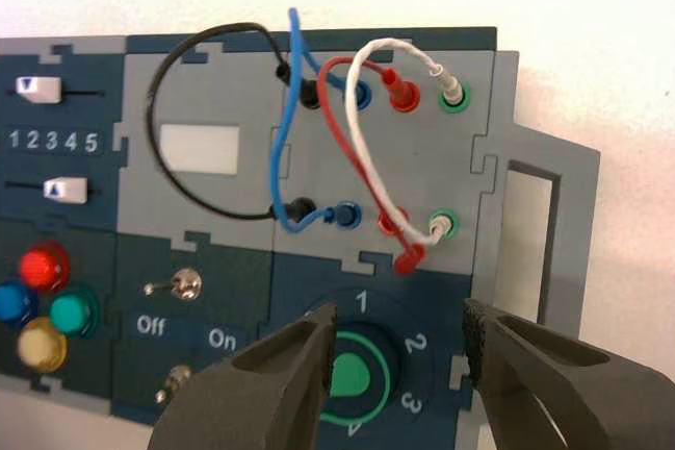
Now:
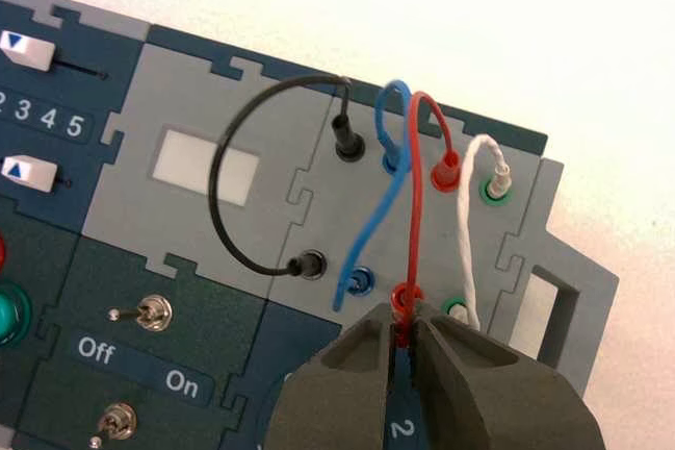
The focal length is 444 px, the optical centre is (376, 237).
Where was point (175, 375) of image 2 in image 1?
[215, 334]
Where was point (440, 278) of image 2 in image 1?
[420, 195]
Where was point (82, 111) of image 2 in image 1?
[94, 129]
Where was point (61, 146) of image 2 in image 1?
[86, 162]
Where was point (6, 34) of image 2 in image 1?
[20, 80]
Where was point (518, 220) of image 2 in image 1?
[483, 120]
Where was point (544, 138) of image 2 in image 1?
[493, 30]
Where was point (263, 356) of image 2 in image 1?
[281, 302]
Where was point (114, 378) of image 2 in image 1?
[170, 346]
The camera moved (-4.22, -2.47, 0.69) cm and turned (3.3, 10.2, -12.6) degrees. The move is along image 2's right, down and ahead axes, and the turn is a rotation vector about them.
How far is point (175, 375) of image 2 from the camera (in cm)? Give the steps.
Same point in image 1: (215, 334)
Lens distortion: small
With the camera's turn undone = (215, 334) rotated by (-3.3, -10.2, 12.6) degrees = (93, 320)
Disparity in x = 93 - 175 = -82 px
Pixels from centre = 93 - 376 = -283 px
Depth = (focal length × move right - pixels from centre × move ahead) / disparity = (444 × (-4.22) - (-283) × 0.69) / (-82) = (-1873.68 - (-195.27)) / (-82) = -1678.41 / (-82) = 20.5 cm
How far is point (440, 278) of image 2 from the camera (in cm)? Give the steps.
Same point in image 1: (420, 195)
Lens distortion: small
With the camera's turn undone = (420, 195) rotated by (-3.3, -10.2, 12.6) degrees = (347, 223)
Disparity in x = 347 - 440 = -93 px
Pixels from centre = 347 - 376 = -29 px
Depth = (focal length × move right - pixels from centre × move ahead) / disparity = (444 × (-4.22) - (-29) × 0.69) / (-93) = (-1873.68 - (-20.01)) / (-93) = -1853.67 / (-93) = 19.9 cm
